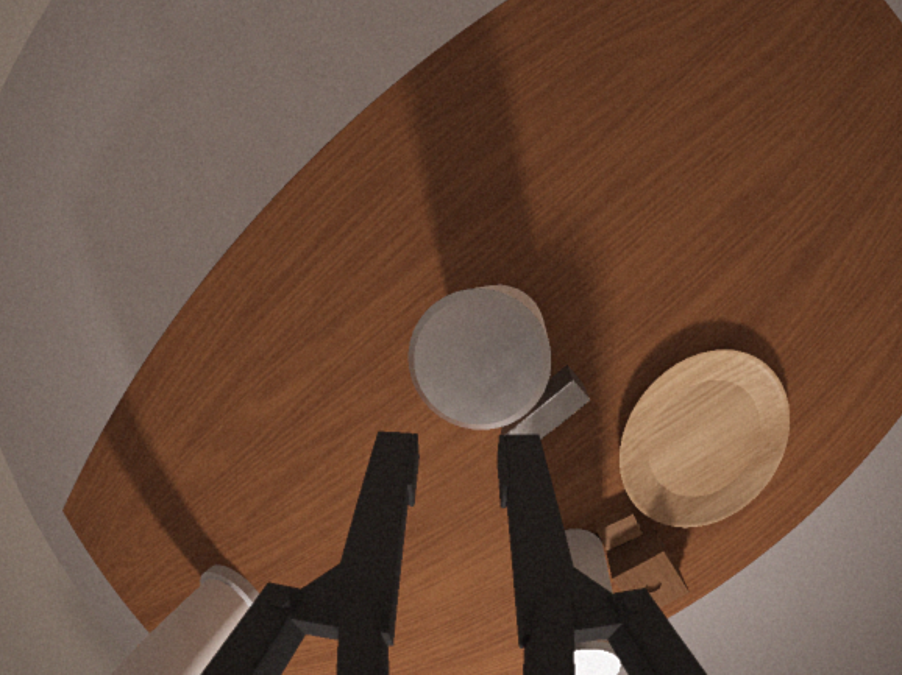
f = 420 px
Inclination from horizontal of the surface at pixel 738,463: 1 deg
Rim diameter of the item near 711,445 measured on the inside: 148 mm
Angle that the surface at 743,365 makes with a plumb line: 68 deg
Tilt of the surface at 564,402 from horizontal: 1 deg
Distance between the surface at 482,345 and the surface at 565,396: 96 mm
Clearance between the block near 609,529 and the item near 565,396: 104 mm
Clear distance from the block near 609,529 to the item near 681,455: 6 mm
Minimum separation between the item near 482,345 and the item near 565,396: 19 mm
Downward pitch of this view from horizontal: 76 deg
